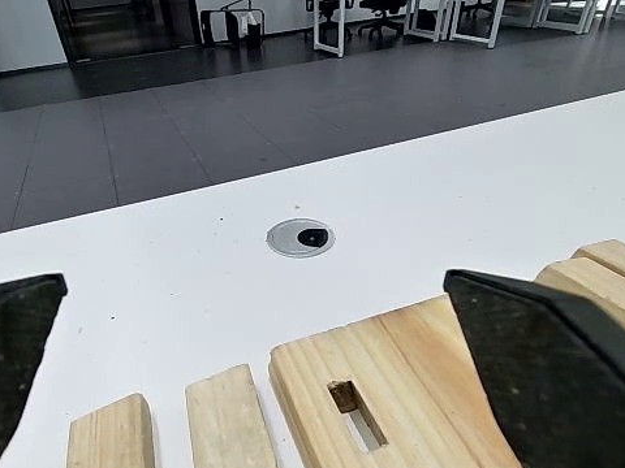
pixel <461, 191> observed depth - 42 centimetres
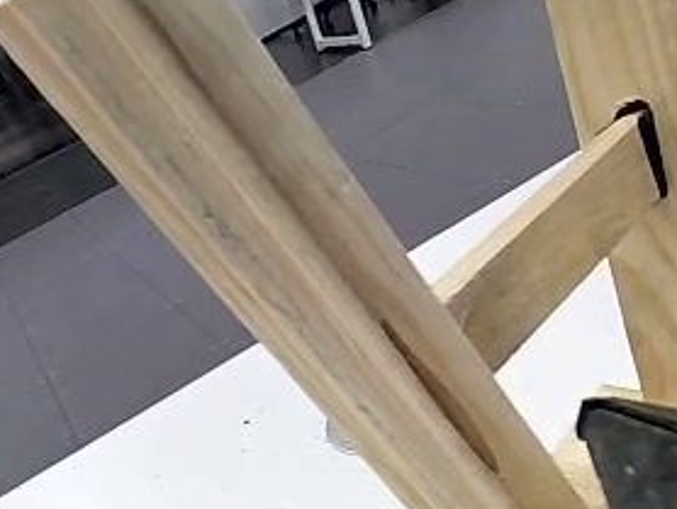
pixel <152, 422> observed depth - 48 centimetres
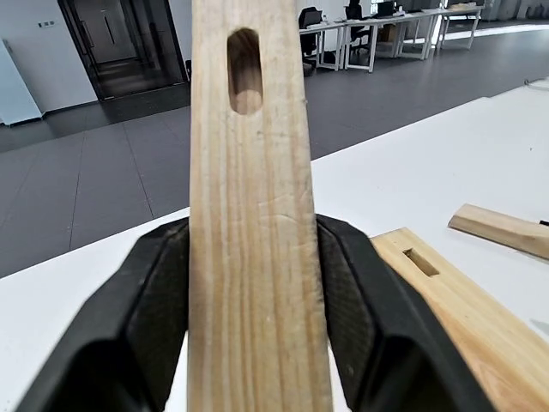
pixel <478, 239> observed depth - 31 centimetres
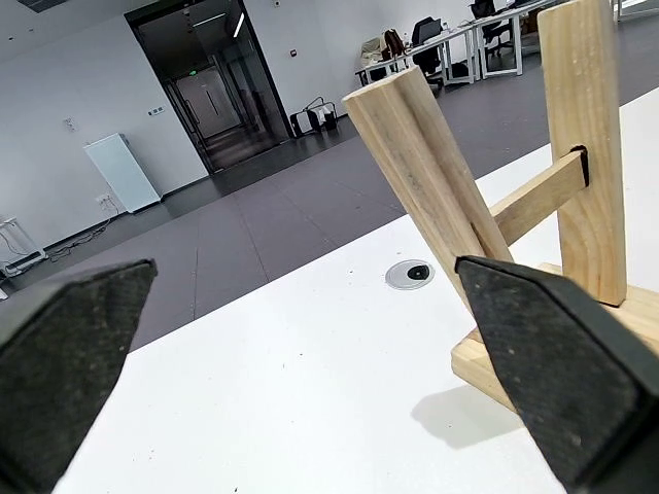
pixel <437, 186> observed depth - 16 centimetres
